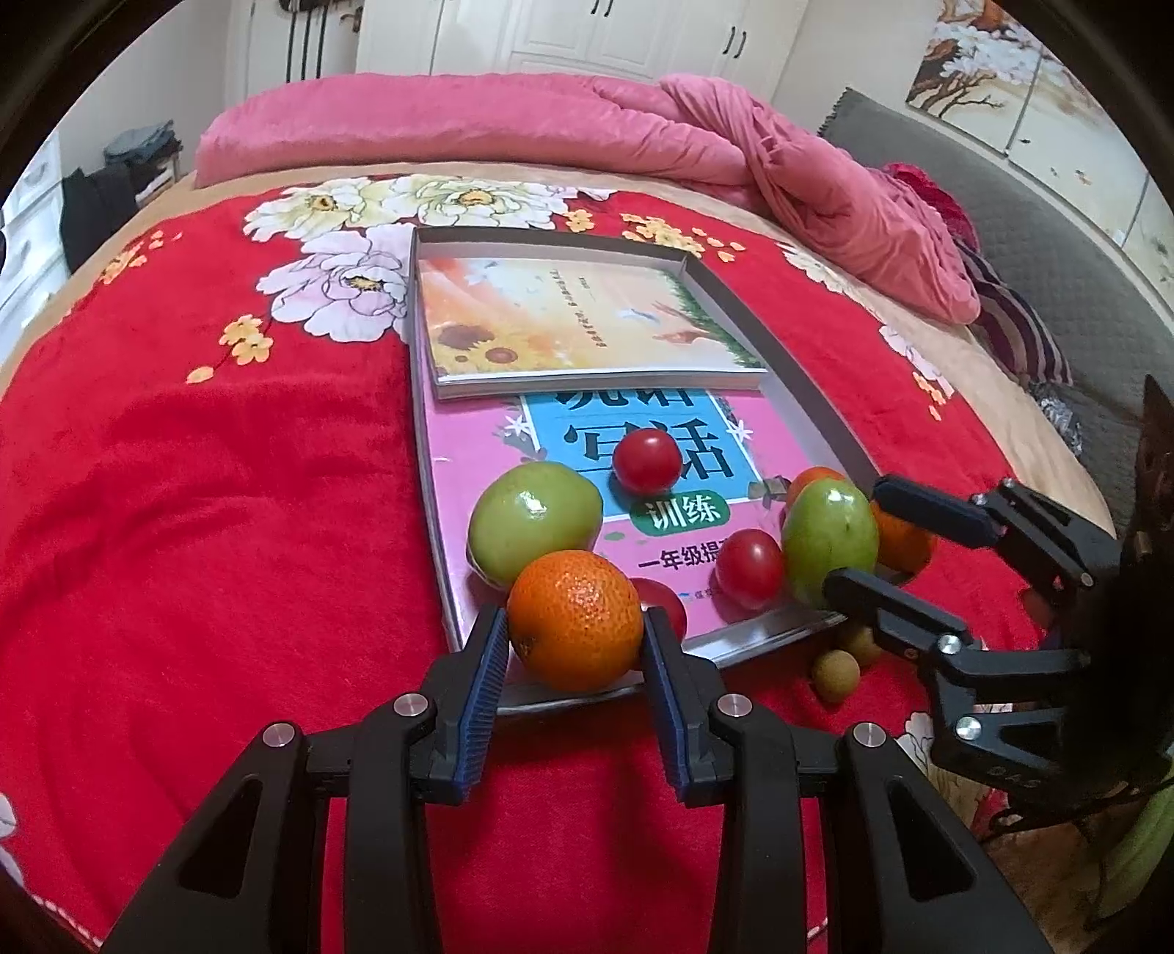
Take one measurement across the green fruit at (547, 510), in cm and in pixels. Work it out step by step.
Actual size ≈ 4.6 cm
Endpoints: (466, 549), (596, 488)
Apparent size = √((596 - 466)² + (549 - 488)²) = 144 px
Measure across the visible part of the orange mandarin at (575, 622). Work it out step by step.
Actual size ≈ 3.6 cm
Endpoints: (567, 549), (583, 691)
Apparent size = √((583 - 567)² + (691 - 549)²) = 143 px
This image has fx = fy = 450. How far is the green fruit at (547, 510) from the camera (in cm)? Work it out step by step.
Depth = focal length · actual size / apparent size = 450 · 4.6 / 144 = 14.4 cm
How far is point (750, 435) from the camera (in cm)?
24.2
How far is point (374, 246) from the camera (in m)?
0.269
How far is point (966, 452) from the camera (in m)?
0.309
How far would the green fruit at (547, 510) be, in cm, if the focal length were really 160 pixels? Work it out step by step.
Depth = focal length · actual size / apparent size = 160 · 4.6 / 144 = 5.1 cm
